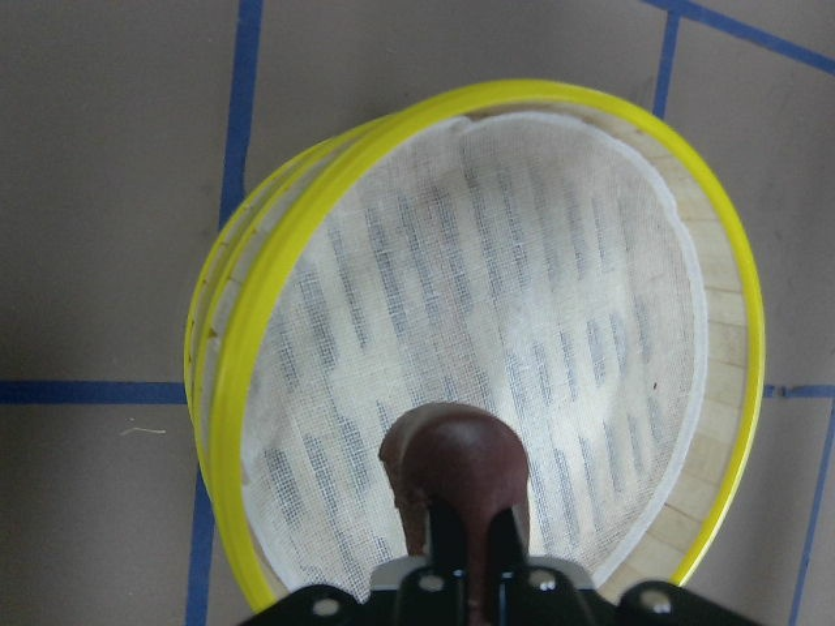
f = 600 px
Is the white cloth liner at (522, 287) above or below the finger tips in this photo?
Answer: above
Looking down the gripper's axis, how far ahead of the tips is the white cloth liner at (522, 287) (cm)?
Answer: around 9.7 cm
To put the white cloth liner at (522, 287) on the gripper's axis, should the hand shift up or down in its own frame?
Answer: up
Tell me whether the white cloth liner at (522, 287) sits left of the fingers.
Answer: no
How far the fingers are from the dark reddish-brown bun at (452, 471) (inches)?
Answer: around 1.2 in
